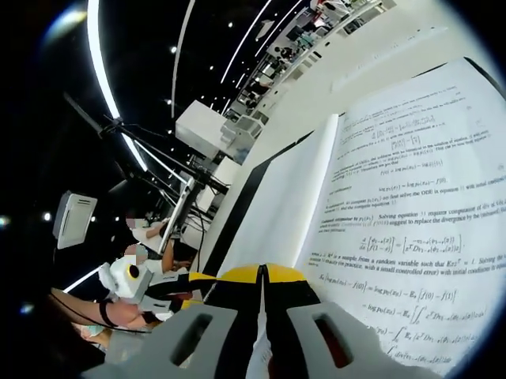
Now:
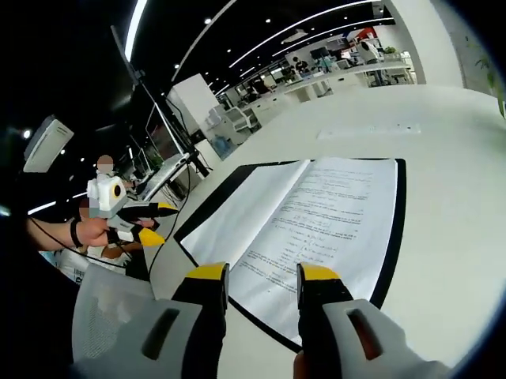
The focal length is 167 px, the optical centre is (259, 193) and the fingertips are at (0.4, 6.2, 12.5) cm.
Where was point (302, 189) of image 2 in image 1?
[353, 149]
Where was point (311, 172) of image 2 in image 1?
[353, 128]
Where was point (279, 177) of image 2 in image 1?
[302, 155]
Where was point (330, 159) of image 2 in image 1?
[369, 100]
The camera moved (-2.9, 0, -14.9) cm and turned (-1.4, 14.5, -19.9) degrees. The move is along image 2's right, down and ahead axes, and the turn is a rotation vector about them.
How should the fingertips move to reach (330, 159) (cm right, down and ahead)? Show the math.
In image 1: (369, 100)
Lens distortion: too large to triangulate
Depth by eye ≈ 30.1 cm
Right of the camera ≈ 13.9 cm
Down from the camera ≈ -6.5 cm
From the fingertips = (right, down, depth) - fingertips = (13.9, -6.5, 30.1) - (0.4, 6.2, 12.5) = (13.5, -12.7, 17.6) cm
Between the fingers? no
